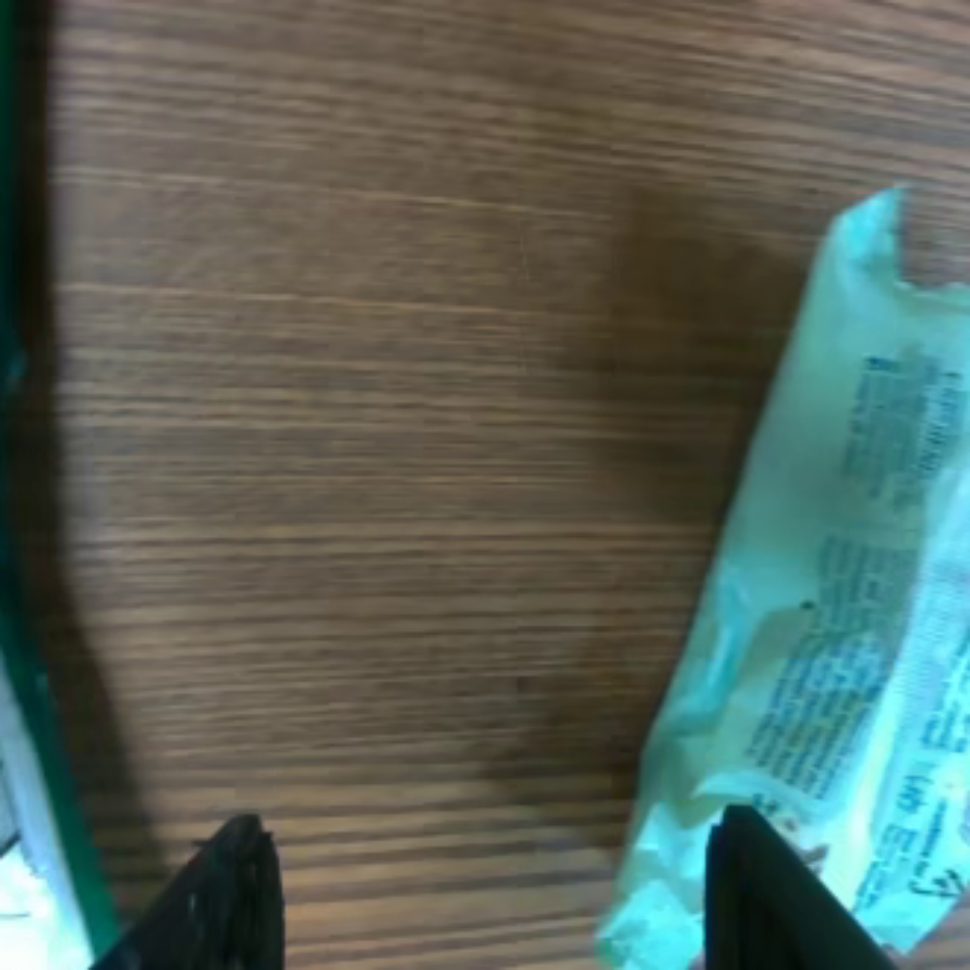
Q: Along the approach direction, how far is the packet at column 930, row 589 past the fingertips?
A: The packet at column 930, row 589: 6.0 cm.
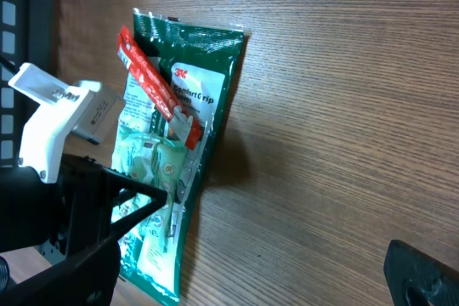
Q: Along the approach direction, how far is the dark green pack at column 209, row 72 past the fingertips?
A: The dark green pack at column 209, row 72: 18.9 cm.
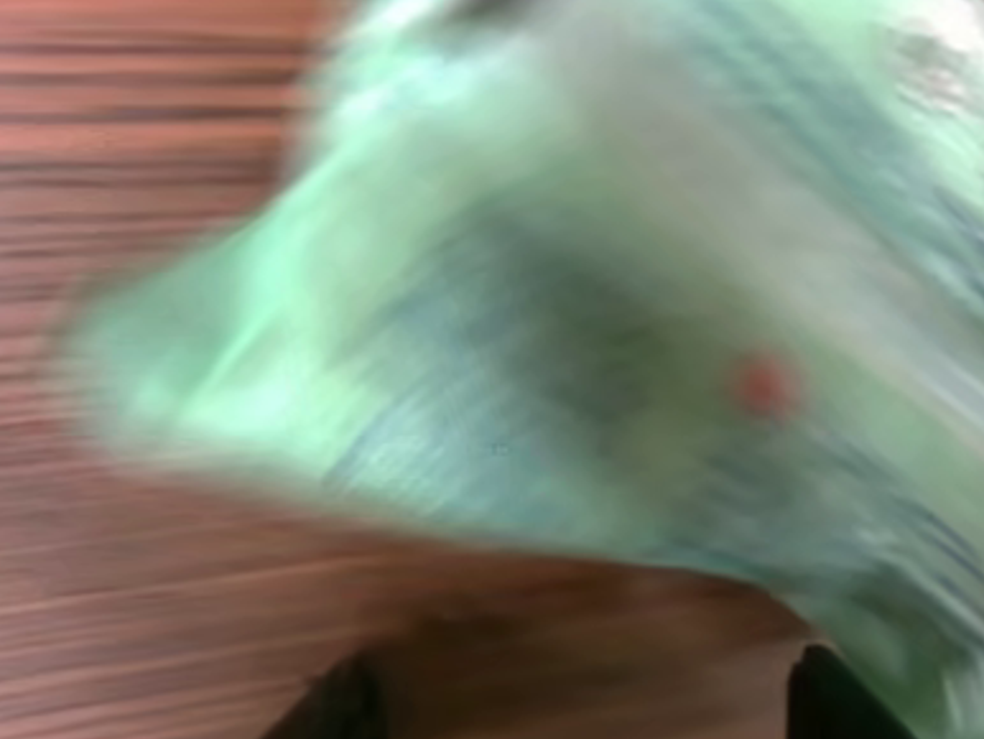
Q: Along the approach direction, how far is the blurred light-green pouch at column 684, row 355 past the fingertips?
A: The blurred light-green pouch at column 684, row 355: 2.2 cm.
